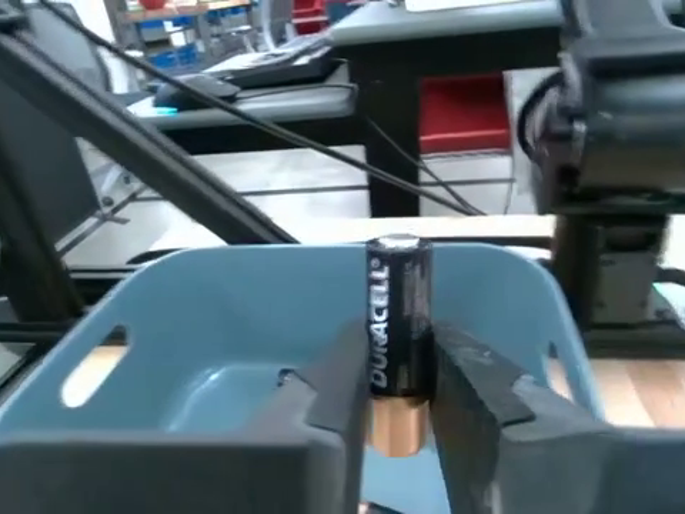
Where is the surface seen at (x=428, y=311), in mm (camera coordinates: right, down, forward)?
(18, 12, 97)

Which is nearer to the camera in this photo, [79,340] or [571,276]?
[79,340]

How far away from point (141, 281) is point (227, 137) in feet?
1.420

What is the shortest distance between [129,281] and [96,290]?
0.139 meters

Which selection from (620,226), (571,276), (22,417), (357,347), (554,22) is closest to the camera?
(357,347)

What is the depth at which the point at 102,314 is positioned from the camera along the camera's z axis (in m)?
0.218

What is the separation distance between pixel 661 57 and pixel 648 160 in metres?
0.041

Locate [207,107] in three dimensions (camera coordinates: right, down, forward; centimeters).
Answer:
(-18.2, -20.1, 62.4)

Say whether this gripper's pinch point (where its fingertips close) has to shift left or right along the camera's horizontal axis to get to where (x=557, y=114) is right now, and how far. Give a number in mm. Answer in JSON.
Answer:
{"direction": "right", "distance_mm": 86}

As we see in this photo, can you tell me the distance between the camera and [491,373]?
74mm

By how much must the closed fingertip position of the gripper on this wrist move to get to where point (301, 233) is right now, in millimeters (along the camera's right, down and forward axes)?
(-48, -40, 309)

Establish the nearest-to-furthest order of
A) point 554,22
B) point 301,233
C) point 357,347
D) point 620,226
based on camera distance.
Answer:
point 357,347
point 620,226
point 301,233
point 554,22

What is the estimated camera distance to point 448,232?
39.2cm

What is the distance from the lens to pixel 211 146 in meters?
0.642

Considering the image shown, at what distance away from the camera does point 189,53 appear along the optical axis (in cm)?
323.9

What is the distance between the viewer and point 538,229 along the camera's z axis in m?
0.369

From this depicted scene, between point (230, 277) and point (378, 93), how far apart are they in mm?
408

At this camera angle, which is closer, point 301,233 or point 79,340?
point 79,340

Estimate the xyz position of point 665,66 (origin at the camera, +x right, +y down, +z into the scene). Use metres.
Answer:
(0.134, -0.079, 0.188)

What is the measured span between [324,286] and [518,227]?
20.5 centimetres

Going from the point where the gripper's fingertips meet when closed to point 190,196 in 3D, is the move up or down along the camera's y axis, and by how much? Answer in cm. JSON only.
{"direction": "up", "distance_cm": 5.1}

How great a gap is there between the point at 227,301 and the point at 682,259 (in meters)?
0.280

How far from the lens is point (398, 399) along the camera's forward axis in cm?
9.4

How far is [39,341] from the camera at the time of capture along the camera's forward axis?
31.8cm

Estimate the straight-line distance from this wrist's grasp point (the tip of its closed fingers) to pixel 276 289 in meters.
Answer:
0.153

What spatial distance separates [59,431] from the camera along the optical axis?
0.182 metres

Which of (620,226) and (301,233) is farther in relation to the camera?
(301,233)
